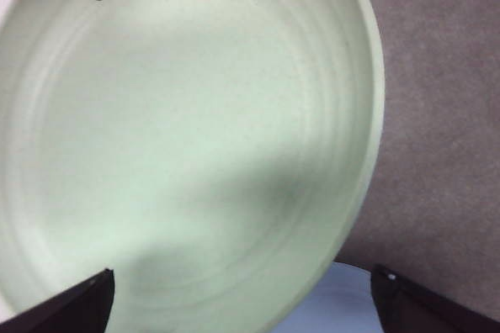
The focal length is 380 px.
Left or right: which way must the jaws travel to line up with the raised plate at pixel (170, 167)? left
How far is the raised plate at pixel (170, 167) beyond where the jaws currently end, along the gripper axis? approx. 7.3 cm
In the wrist cam view, is the raised plate at pixel (170, 167) up or down from where the gripper points, and by how much? up: 2.0 cm
